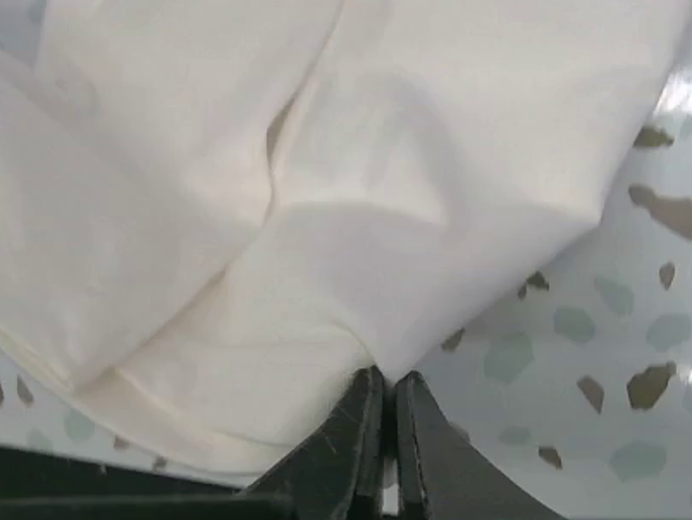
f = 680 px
What depth would a depth sensor at the camera report for the surface at (661, 460)? (Unit: centimeters)
23 centimeters

how far between the surface at (661, 460) and the surface at (310, 50)
(Unit: centimeters)
19 centimeters

So how far is the surface at (396, 364) from the surface at (331, 109)? (Unit: centimeters)
10 centimeters

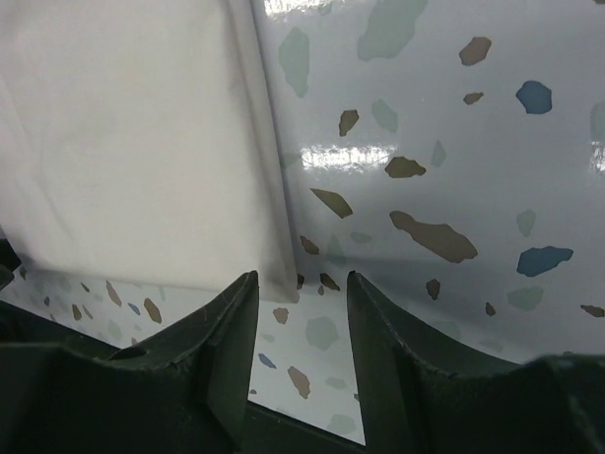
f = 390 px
What depth would a depth sensor at the camera report for the surface at (33, 28)? (Unit: centimeters)
20 centimeters

how far between the surface at (252, 17) and the surface at (445, 118)
(Unit: centimeters)
8 centimeters

So how far is the surface at (565, 53) from the surface at (33, 28)? (Unit: centimeters)
23 centimeters

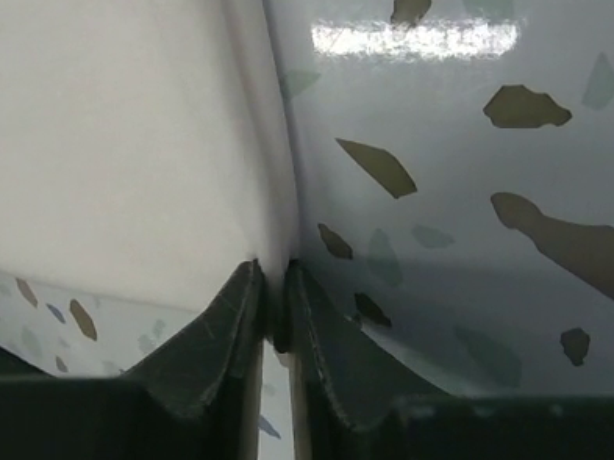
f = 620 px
What depth would a depth sensor at the camera report for the surface at (477, 58)? (Unit: centimeters)
10 centimeters

how far between the surface at (366, 240) and the surface at (486, 199)
(Unit: centimeters)
3 centimeters

So how far is the surface at (561, 72) from the surface at (50, 53)? (Unit: centimeters)
12 centimeters

